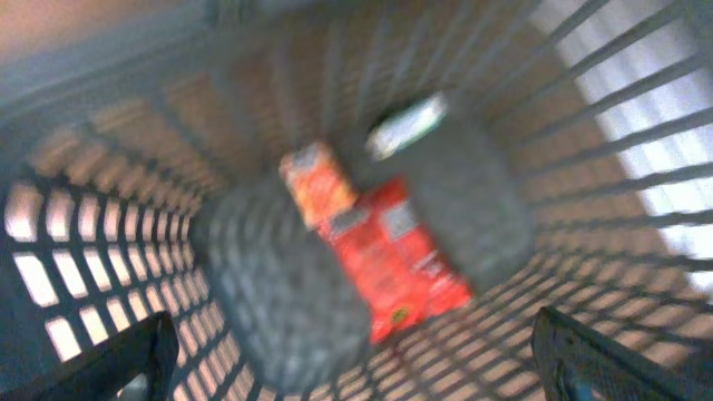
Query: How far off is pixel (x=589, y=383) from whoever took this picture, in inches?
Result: 2.8 in
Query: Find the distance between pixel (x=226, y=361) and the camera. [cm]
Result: 34.8 cm
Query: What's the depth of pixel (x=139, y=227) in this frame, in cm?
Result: 30.1 cm
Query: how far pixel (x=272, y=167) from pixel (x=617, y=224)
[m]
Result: 0.328 m
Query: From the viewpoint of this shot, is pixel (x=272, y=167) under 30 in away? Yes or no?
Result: yes
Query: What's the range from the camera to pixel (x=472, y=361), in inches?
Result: 12.2 in
